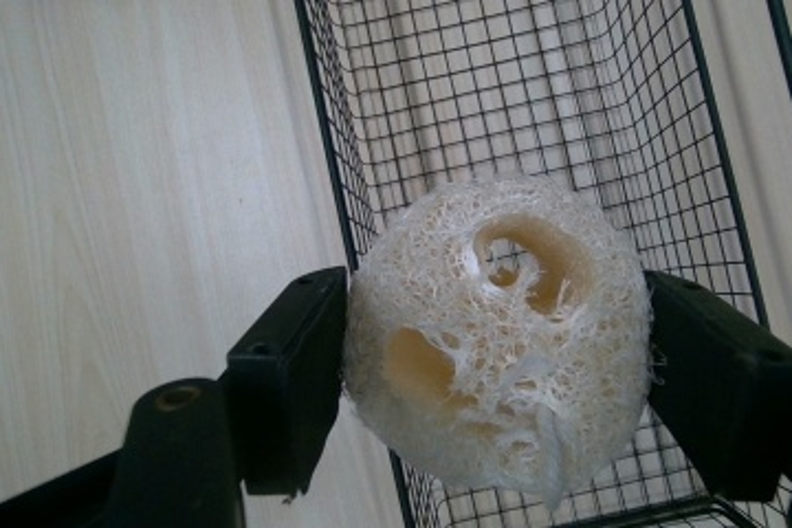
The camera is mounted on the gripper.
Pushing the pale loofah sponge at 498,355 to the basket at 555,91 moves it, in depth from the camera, farther
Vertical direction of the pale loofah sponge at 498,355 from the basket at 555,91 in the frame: down
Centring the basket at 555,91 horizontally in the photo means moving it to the left.
